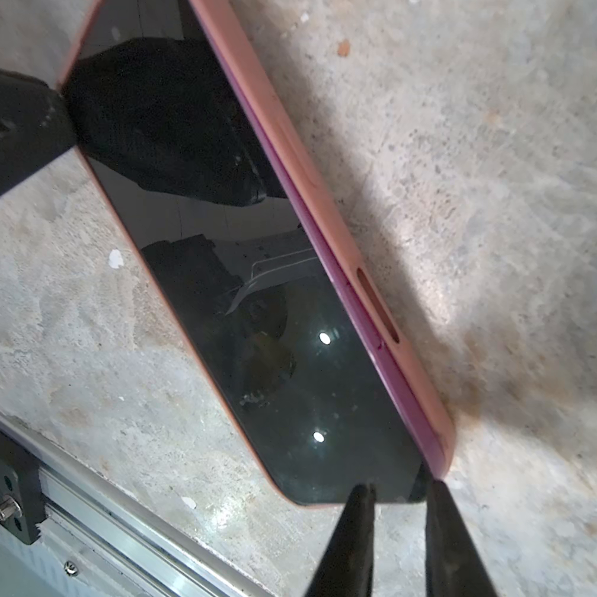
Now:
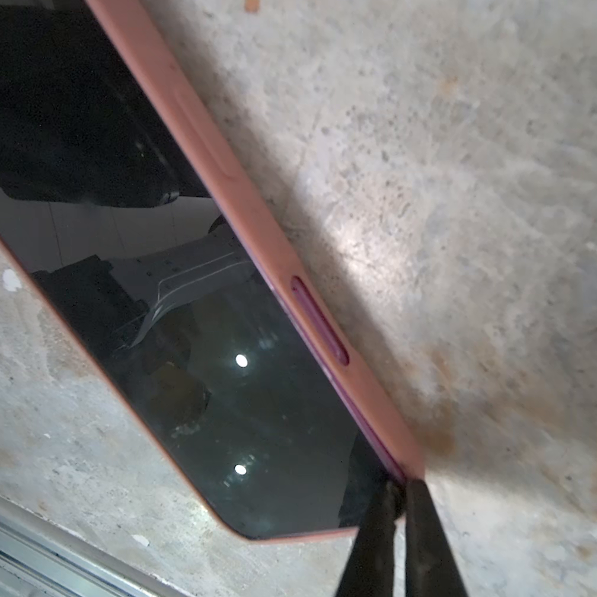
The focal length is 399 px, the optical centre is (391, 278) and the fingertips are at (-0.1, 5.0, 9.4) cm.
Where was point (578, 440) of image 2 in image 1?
[589, 420]
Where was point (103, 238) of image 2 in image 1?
[213, 219]
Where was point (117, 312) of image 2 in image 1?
[216, 283]
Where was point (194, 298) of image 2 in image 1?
[287, 280]
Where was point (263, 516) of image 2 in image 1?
[311, 483]
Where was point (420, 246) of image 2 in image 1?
[461, 243]
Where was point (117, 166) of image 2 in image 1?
[218, 172]
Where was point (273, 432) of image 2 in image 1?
[323, 407]
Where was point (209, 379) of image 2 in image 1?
[296, 349]
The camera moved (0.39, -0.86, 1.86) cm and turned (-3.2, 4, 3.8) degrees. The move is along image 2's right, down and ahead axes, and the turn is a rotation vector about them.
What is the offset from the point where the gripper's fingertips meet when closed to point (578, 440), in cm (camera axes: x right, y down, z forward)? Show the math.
Match in image 1: (589, 420)
Lens distortion: small
Corrected for the turn = (589, 420) rotated by (3.2, -4, -3.8) degrees = (560, 380)
Shift in y = 380 - 440 = -60 px
Pixels from centre = 380 - 278 = 102 px
Depth = (focal length × move down - pixels from centre × move ahead) / shift = (399 × (-0.86) - 102 × 1.86) / (-60) = (-343.14 - 189.72) / (-60) = -532.86 / (-60) = 8.9 cm
Right of the camera ≈ 4.2 cm
Down from the camera ≈ 3.4 cm
From the fingertips = (right, down, depth) - fingertips = (4.2, 3.4, 8.9) - (-0.1, 5.0, 9.4) = (4.3, -1.6, -0.5) cm
Between the fingers? maybe
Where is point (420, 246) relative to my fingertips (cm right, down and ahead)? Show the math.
Match in image 1: (461, 243)
Lens distortion: small
Corrected for the turn = (461, 243) rotated by (3.2, -4, -3.8) degrees = (430, 217)
Shift in y = 217 - 246 = -29 px
Pixels from centre = 217 - 278 = -61 px
Depth = (focal length × move down - pixels from centre × move ahead) / shift = (399 × (-0.86) - (-61) × 1.86) / (-29) = (-343.14 - (-113.46)) / (-29) = -229.68 / (-29) = 7.9 cm
Right of the camera = (x - centre x) × depth / focal length = (420 - 391) × 7.9 / 399 = 0.6 cm
Down from the camera = (y - centre y) × depth / focal length = (246 - 278) × 7.9 / 399 = -0.6 cm
From the fingertips = (right, down, depth) - fingertips = (0.6, -0.6, 7.9) - (-0.1, 5.0, 9.4) = (0.7, -5.6, -1.5) cm
Between the fingers? no
